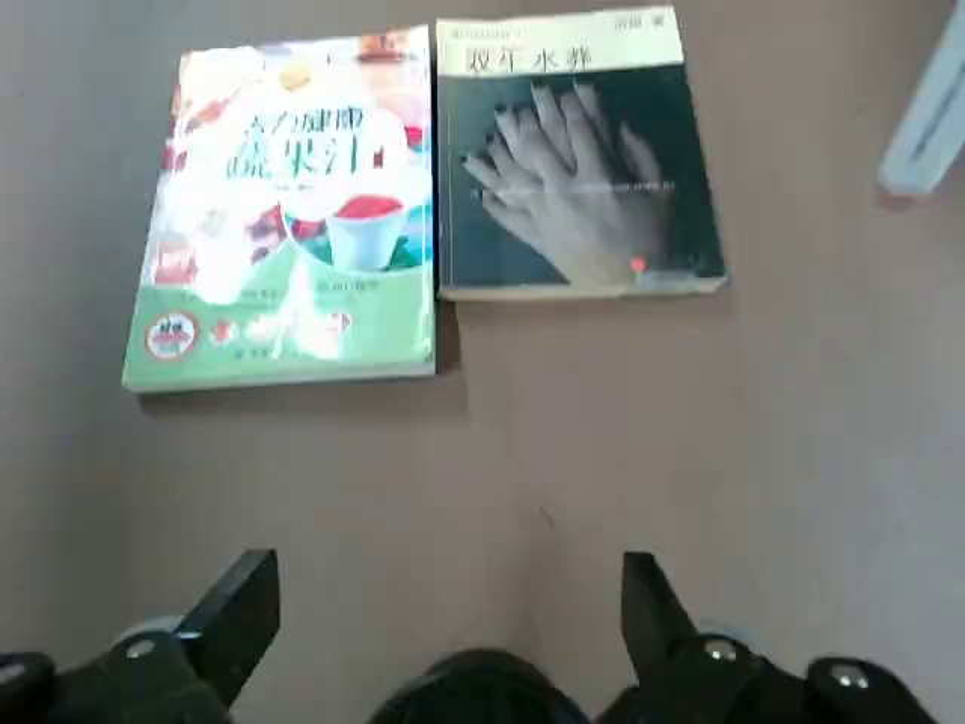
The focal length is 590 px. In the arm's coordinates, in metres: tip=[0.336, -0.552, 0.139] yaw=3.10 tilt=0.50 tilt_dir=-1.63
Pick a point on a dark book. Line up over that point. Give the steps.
Dark book: at (575, 189)
Going straight down, the gripper lands at: (471, 576)
Error right in the image ≈ 0.060 m
Error up in the image ≈ 0.218 m
Image right, in the arm's axes = (cos(yaw), sin(yaw)) = (cos(3.10), sin(3.10)) = (-0.999, 0.042)
Image up, in the arm's axes = (-sin(yaw), cos(yaw)) = (-0.042, -0.999)
Move = error right · image right + error up · image up = 0.060 · (-0.999, 0.042) + 0.218 · (-0.042, -0.999) = (-0.069, -0.215) m
Target = tip + move = (0.336, -0.552) + (-0.069, -0.215) = (0.267, -0.767) m
Distance to move = √((-0.069)² + (-0.215)²) = 0.226 m
Lined up before the move (within 0.02 m)? 0.226 ≥ 0.02, so no
